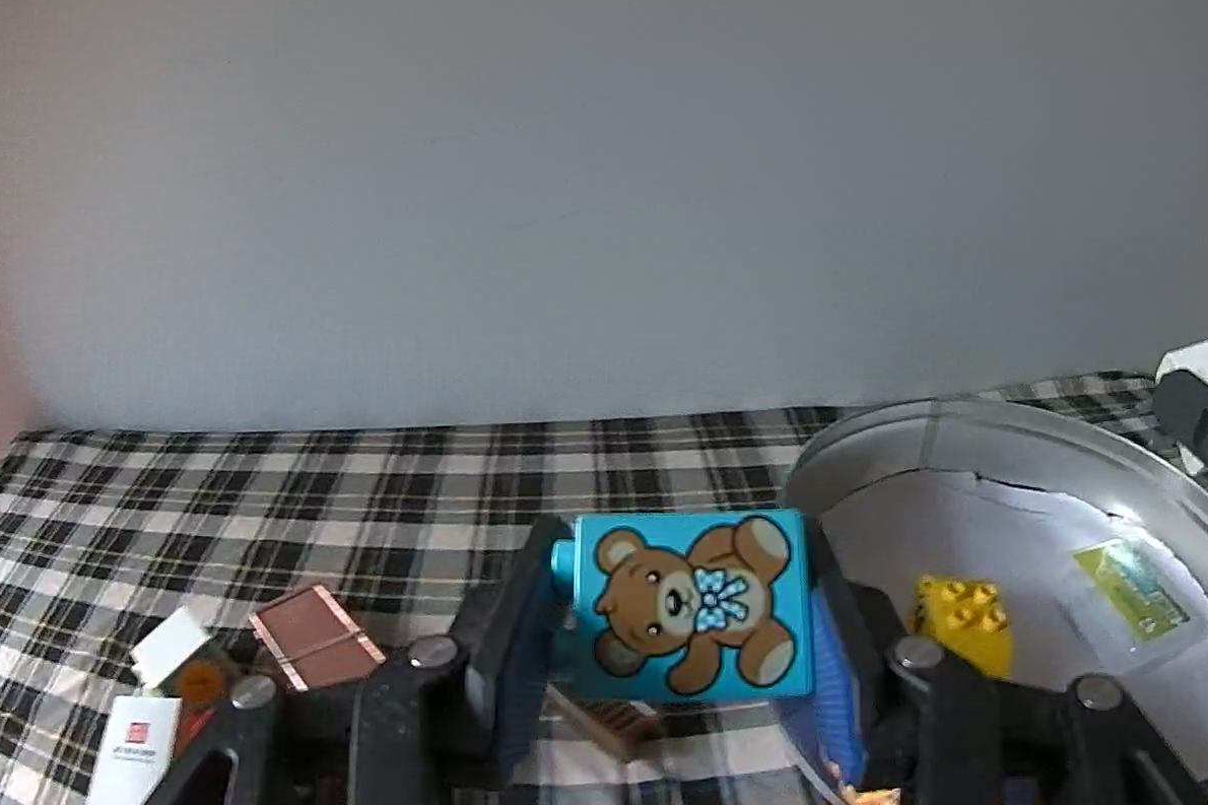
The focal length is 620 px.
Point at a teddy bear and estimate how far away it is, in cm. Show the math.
Pixel: (701, 603)
Edge pixels: (597, 613), (773, 602)
Apparent span = √((773 - 597)² + (613 - 602)²) = 176 px
Real span ≈ 2.9 cm
Depth = focal length · real span / apparent span = 620 · 2.9 / 176 = 10.2 cm
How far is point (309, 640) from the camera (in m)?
0.219
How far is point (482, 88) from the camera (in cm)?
33.1
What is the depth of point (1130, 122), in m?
0.395
